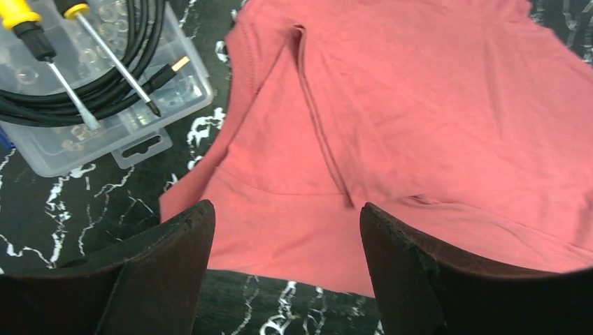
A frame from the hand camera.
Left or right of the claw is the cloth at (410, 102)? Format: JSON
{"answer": "right"}
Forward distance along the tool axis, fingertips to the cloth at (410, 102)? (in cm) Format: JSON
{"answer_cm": 17.4}
